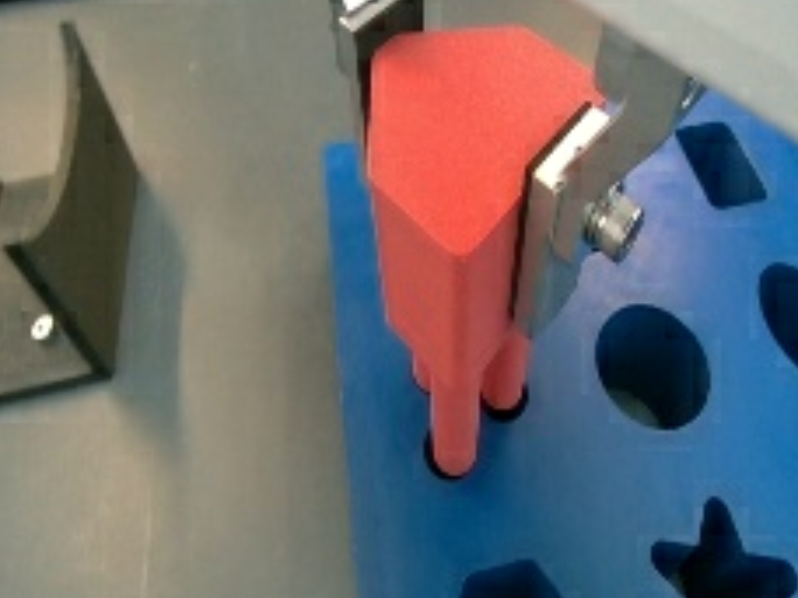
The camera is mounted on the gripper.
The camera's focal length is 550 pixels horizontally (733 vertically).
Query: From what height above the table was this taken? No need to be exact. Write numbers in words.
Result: Twenty-three centimetres.
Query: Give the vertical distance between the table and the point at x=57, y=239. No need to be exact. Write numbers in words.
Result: Six centimetres.
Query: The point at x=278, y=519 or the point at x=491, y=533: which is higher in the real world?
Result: The point at x=491, y=533.
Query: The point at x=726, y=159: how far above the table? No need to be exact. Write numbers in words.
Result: Four centimetres.
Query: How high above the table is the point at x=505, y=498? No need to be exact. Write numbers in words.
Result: Five centimetres.
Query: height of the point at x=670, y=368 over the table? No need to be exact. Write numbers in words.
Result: Three centimetres.
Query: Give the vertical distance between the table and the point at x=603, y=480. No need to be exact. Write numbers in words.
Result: Five centimetres.
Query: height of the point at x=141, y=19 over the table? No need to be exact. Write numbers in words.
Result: Zero centimetres.
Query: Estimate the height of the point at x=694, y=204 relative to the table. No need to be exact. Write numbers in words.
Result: Five centimetres.
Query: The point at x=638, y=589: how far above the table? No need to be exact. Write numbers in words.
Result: Five centimetres.
